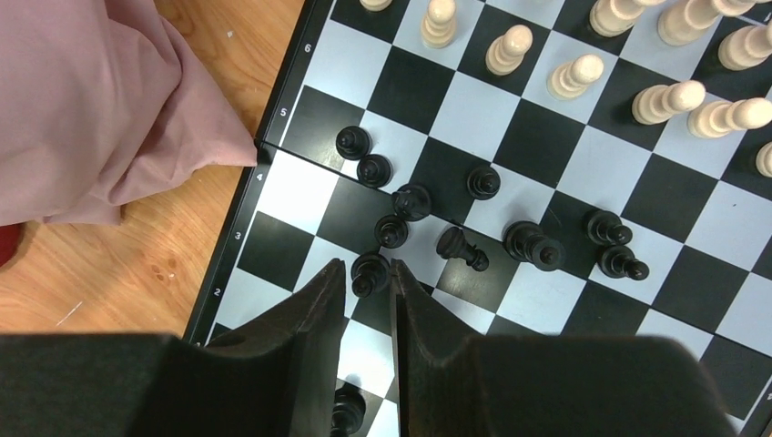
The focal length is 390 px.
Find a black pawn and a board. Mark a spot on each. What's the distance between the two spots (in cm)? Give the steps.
Black pawn: pixel (454, 248), depth ≈ 17.3 cm
Board: pixel (452, 118), depth ≈ 18.0 cm
Offset in the image plane ≈ 5.9 cm
Depth offset = 18.0 - 17.3 = 0.7 cm
Distance = sqrt(offset in the image plane^2 + depth offset^2) = sqrt(5.9^2 + 0.7^2) = 5.9 cm
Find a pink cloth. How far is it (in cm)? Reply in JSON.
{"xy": [119, 118], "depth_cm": 13.4}
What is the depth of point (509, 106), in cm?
17.7
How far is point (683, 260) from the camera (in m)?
0.18
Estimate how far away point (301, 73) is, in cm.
18.4
